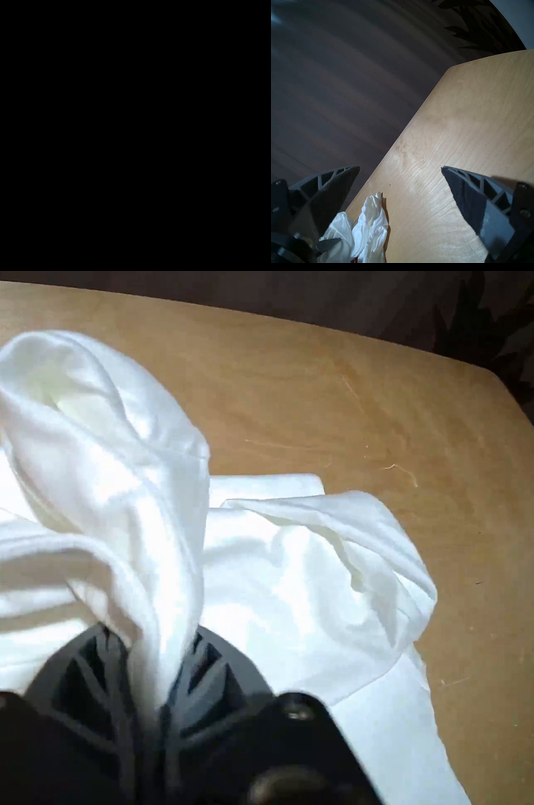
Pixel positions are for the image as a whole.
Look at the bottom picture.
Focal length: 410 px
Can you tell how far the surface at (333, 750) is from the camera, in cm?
approximately 7.2 centimeters
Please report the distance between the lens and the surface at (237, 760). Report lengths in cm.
approximately 6.7 centimeters
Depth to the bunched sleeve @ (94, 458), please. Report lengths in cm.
approximately 11.4 centimeters
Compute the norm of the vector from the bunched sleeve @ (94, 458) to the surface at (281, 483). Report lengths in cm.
approximately 14.9 centimeters
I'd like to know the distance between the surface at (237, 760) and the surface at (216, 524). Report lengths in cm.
approximately 14.1 centimeters
